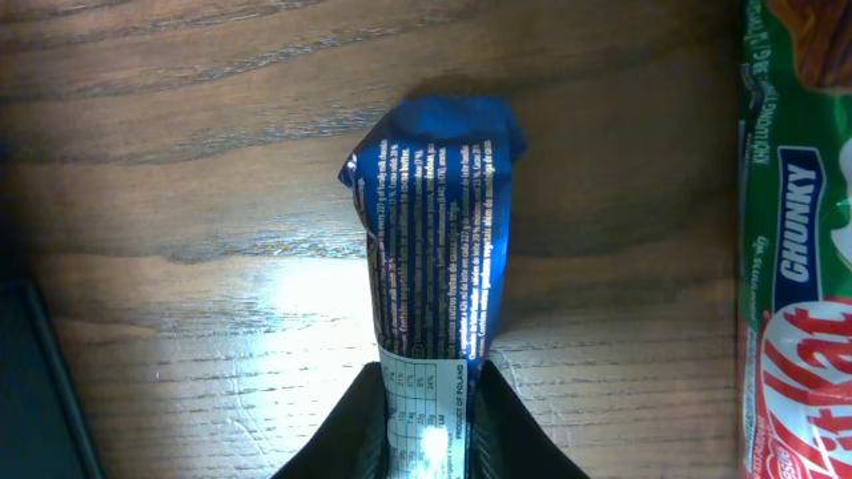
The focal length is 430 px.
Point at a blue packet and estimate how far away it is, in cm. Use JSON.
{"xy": [427, 168], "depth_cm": 6.9}
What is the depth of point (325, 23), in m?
0.093
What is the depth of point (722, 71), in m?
0.085
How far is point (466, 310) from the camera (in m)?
0.071
